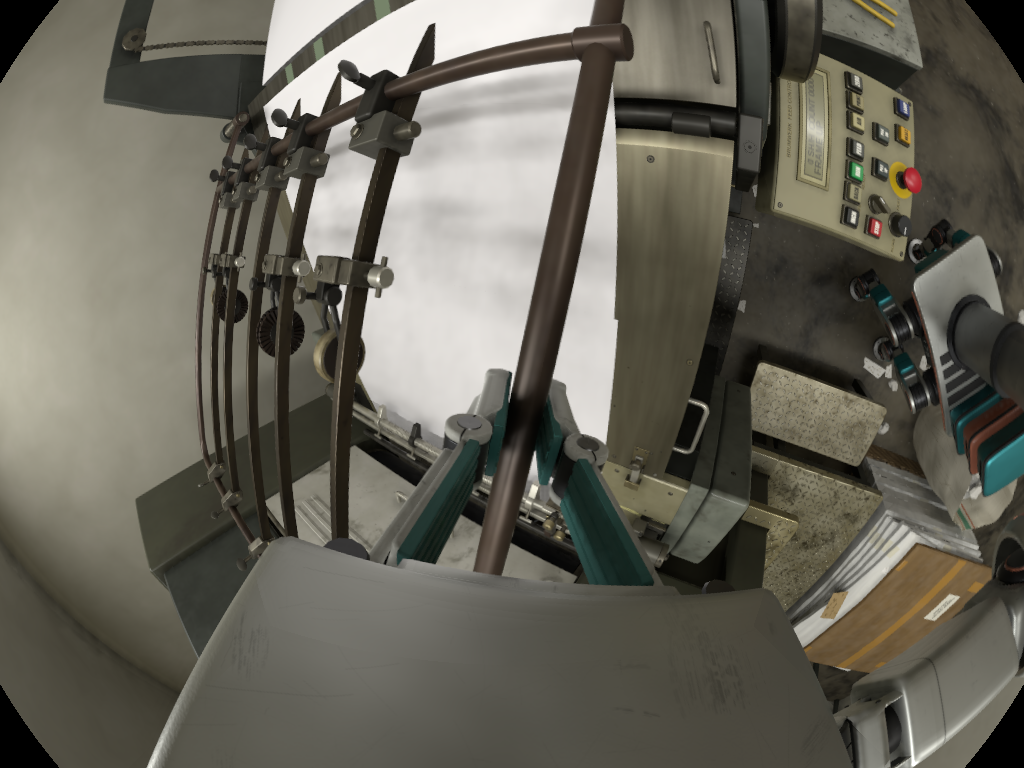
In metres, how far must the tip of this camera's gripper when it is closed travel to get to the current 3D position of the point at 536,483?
0.566

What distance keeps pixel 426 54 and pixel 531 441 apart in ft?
0.956

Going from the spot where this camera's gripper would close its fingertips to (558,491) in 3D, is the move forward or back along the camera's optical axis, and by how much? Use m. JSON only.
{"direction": "back", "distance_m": 0.042}

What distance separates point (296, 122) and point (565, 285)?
0.341 m

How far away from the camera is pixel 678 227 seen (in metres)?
0.289

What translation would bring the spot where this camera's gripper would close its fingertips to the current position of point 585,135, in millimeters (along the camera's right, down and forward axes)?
(26, -118, -47)

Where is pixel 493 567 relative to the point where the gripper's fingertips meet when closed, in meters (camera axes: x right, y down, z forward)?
(-0.015, 0.084, -0.001)

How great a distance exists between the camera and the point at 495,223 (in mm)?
402

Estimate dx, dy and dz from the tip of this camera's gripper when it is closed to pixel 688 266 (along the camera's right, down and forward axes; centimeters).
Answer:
(16.8, -12.7, 13.6)

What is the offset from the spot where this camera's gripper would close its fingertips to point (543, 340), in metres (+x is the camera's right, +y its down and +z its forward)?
(0.008, -0.030, -0.027)

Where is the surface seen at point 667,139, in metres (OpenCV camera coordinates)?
(0.137, -0.215, 0.243)

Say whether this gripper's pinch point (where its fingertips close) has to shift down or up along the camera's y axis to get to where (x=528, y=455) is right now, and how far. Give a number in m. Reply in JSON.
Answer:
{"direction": "down", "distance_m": 0.019}

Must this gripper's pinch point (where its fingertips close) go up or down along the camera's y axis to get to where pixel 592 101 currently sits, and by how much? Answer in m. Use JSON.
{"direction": "up", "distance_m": 0.137}

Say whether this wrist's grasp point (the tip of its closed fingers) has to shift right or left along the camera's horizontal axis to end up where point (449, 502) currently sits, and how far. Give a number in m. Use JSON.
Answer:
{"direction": "left", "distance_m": 0.022}

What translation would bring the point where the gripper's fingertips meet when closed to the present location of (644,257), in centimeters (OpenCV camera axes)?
(12.9, -14.0, 15.8)

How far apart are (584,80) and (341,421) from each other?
27.0 cm

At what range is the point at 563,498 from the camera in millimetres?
127

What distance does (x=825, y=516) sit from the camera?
2.719 feet

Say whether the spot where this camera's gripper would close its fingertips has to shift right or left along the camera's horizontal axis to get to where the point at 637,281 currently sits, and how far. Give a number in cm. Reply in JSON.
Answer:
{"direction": "right", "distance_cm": 12.8}

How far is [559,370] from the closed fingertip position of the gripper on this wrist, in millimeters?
338
